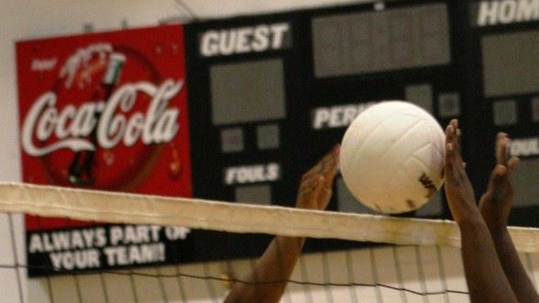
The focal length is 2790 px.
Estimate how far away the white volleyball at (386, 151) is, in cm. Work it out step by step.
Edges: (391, 101), (391, 215)
True span ≈ 31.3 cm
Span in the image = 215 - 101 = 114 px
Depth = focal length * true span / span in the image = 2790 * 31.3 / 114 = 766.0 cm
